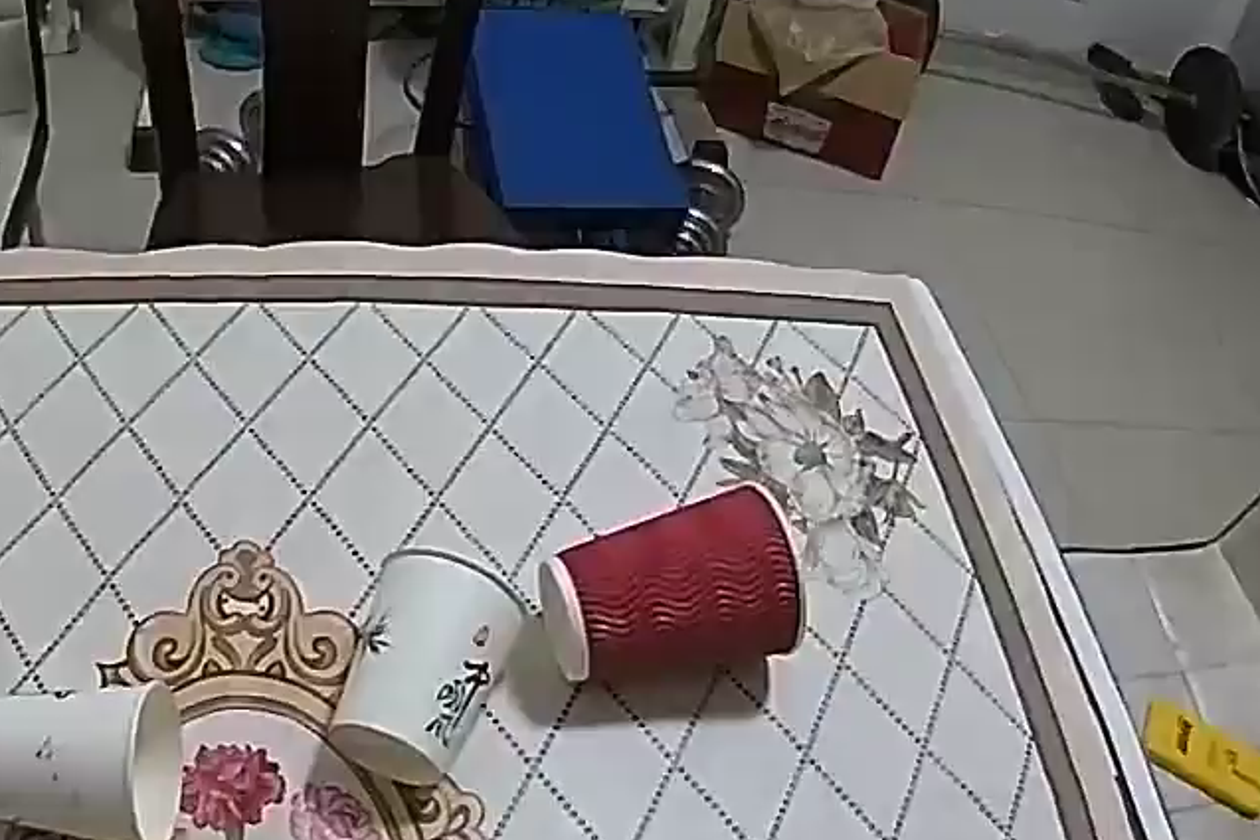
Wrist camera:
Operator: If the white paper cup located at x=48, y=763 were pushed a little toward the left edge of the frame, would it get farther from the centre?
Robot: yes
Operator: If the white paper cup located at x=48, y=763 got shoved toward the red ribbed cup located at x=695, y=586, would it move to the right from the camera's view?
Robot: yes
